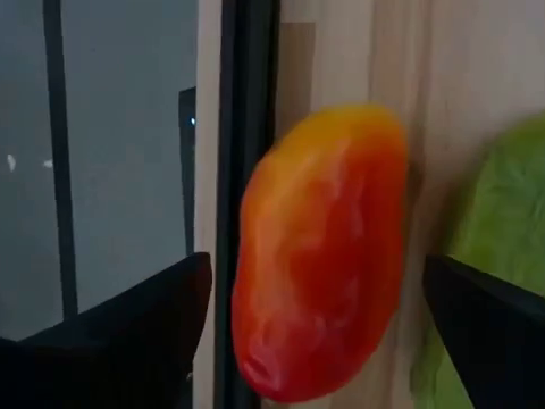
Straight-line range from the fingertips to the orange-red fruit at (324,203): 0.03 meters.
